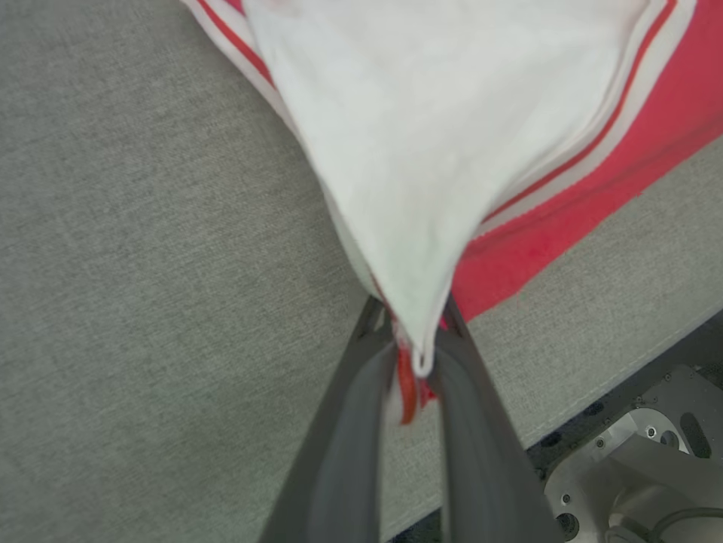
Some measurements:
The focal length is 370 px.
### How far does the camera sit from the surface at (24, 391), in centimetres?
12.5 centimetres

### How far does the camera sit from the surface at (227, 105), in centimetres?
13.2 centimetres

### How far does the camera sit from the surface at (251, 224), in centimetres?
13.2 centimetres

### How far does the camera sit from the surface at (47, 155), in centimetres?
12.6 centimetres

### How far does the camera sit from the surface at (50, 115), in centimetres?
12.6 centimetres

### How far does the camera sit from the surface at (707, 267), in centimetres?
16.2 centimetres

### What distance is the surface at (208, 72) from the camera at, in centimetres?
13.1 centimetres

